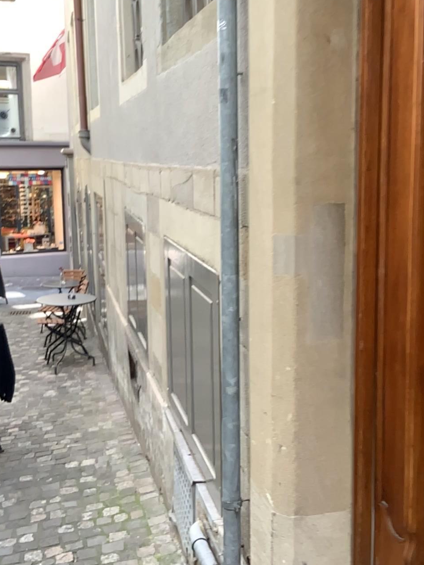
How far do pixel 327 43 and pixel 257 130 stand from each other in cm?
27

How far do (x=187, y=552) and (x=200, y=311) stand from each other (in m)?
1.00

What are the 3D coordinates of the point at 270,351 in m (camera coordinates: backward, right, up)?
(-1.80, 0.15, -0.17)

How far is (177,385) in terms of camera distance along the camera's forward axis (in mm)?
3197

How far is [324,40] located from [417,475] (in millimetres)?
1021

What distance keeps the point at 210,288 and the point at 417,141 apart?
3.64 ft

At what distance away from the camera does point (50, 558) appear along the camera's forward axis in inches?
126

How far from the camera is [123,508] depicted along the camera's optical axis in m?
3.67

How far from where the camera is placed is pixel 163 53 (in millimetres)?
3277

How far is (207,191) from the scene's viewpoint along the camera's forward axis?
2393 millimetres

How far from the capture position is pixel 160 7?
339cm

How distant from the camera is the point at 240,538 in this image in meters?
2.21

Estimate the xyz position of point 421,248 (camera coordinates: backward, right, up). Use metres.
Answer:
(-1.49, 0.44, 0.07)

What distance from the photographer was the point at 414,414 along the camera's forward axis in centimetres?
159

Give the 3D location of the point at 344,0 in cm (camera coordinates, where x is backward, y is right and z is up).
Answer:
(-166, 31, 67)

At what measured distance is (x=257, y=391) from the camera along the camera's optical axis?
1870mm

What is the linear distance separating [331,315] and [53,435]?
3608 mm
